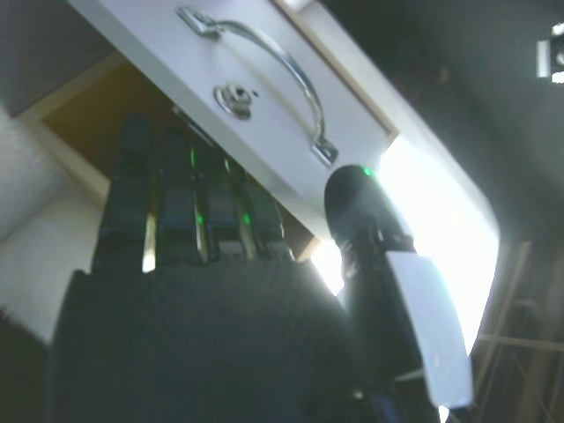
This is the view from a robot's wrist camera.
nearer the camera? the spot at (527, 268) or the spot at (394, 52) Looks like the spot at (394, 52).
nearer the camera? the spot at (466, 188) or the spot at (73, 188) Looks like the spot at (73, 188).
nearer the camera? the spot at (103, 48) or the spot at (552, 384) Looks like the spot at (103, 48).
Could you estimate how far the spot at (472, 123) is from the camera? Estimated at 73.1 cm.
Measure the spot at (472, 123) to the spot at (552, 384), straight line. Close to 219.5 cm.
